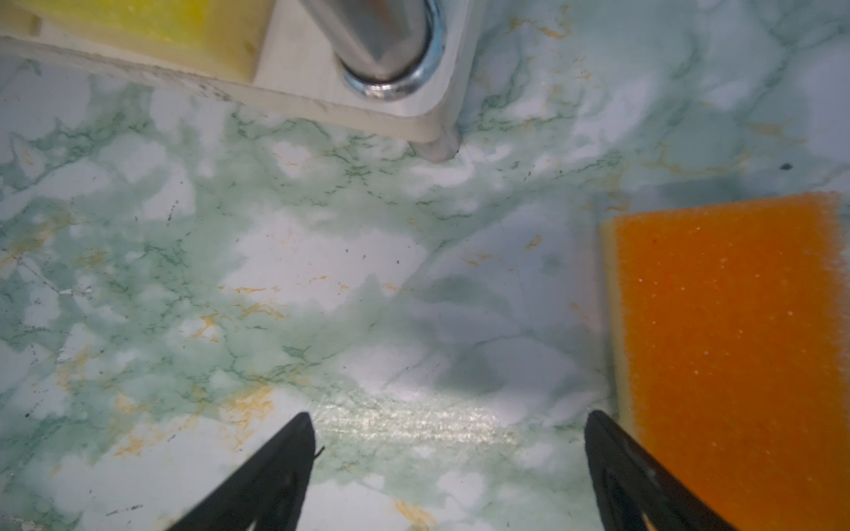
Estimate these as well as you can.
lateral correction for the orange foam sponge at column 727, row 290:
Right
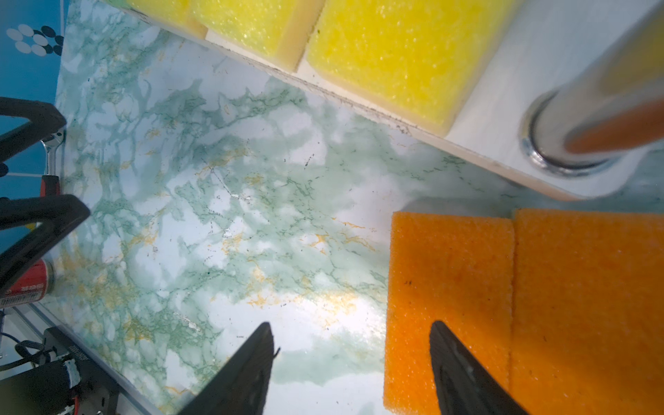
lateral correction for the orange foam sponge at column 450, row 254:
Right
